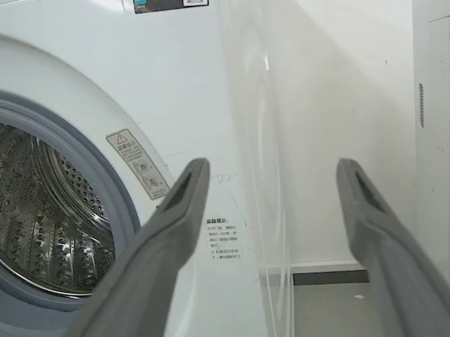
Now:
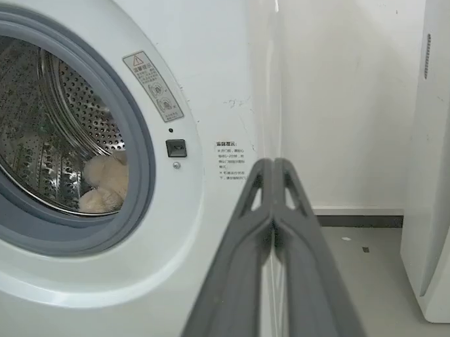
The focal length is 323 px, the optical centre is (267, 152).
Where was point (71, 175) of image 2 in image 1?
[63, 246]
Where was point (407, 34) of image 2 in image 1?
[399, 82]
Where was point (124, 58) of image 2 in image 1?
[108, 137]
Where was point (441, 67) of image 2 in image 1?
[437, 117]
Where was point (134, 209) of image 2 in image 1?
hidden
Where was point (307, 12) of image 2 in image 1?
[298, 67]
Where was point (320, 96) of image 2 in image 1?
[318, 148]
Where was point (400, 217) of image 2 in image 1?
hidden
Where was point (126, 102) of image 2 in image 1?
[110, 181]
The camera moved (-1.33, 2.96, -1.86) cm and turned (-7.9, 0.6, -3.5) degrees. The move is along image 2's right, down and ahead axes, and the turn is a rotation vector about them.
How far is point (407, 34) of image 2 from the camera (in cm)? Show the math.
Match in image 1: (399, 82)
Lens distortion: small
Without the rotation = (399, 82) rotated by (7.9, -0.6, 3.5) degrees = (406, 43)
Shift in y = 43 − 34 = 9 px, too small to triangulate
Depth by eye ≈ 77.4 cm
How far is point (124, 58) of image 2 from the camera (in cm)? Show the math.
Match in image 1: (108, 137)
Lens distortion: small
Without the rotation = (108, 137) rotated by (7.9, -0.6, 3.5) degrees = (103, 82)
Shift in y = 82 − 58 = 24 px
Pixels from centre = 82 − 152 = -70 px
Depth = (focal length × move down − pixels from centre × move ahead) ÷ shift = (323 × 2.96 − (-70) × (-1.86)) ÷ 24 = (956.08 − 130.2) ÷ 24 = 825.88 ÷ 24 = 34.4 cm
